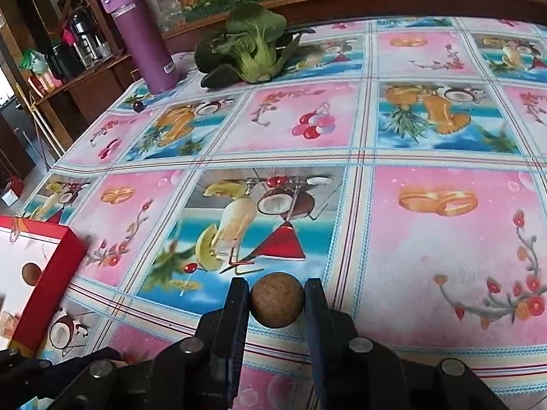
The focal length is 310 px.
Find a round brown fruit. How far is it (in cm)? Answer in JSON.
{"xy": [277, 300], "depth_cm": 11.0}
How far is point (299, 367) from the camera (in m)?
0.134
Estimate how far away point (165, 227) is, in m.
0.231
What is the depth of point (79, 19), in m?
1.262
